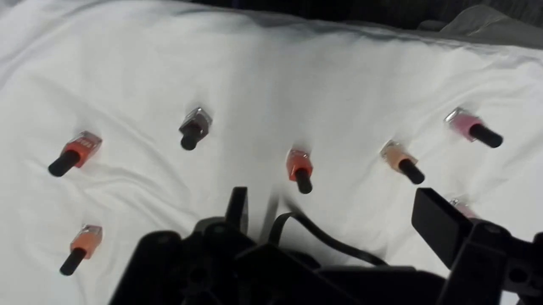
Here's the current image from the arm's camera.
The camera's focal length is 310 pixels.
1. I need the length of the coral nail polish bottle at [87, 240].
about 8.0 centimetres
2. I'm curious how wide the red bottle at [82, 147] is.
about 3.0 centimetres
3. Distance between the coral nail polish bottle at [87, 240] and the red bottle at [82, 147] please
about 15.0 centimetres
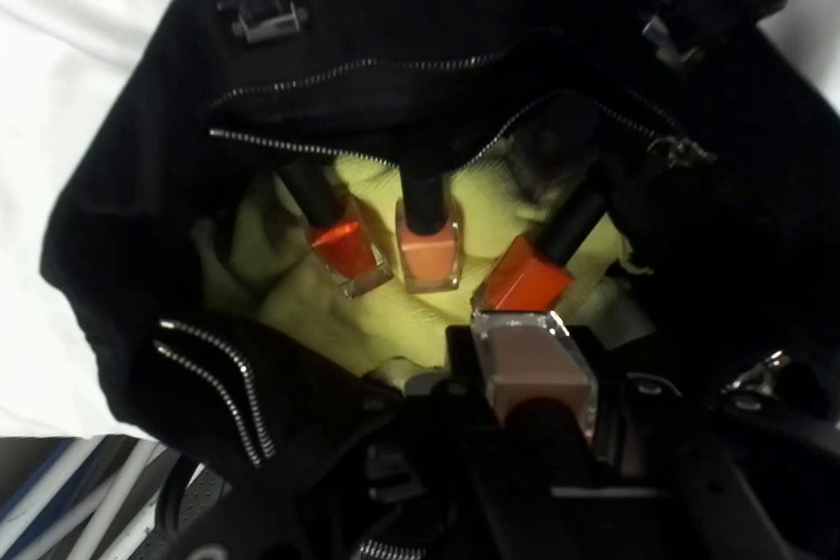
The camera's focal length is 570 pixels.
4. I'm curious how wide the black cap at [301, 176] is.
about 1.6 centimetres
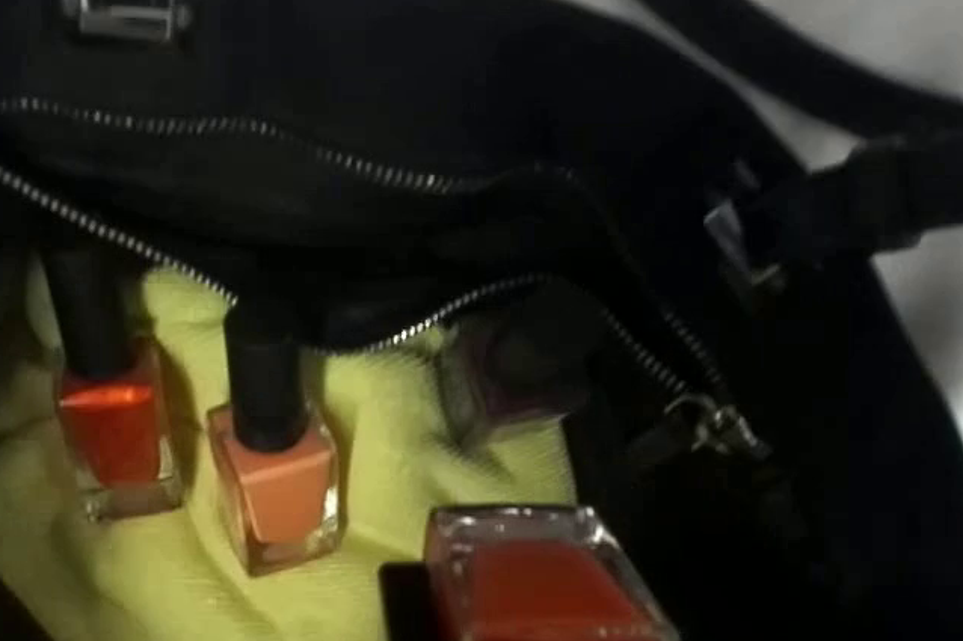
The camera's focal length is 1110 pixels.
5. I'm curious how wide the red nail polish bottle at [112, 418] is.
about 2.6 centimetres
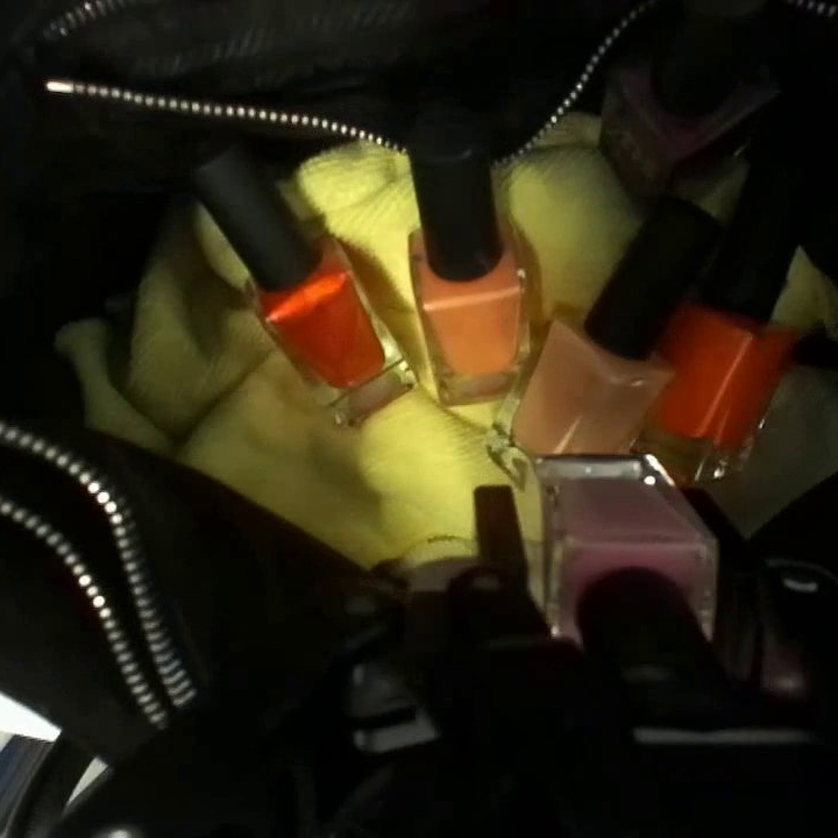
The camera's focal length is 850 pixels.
6. I'm curious how wide the nail polish bottle at [318, 315] is.
about 2.5 centimetres
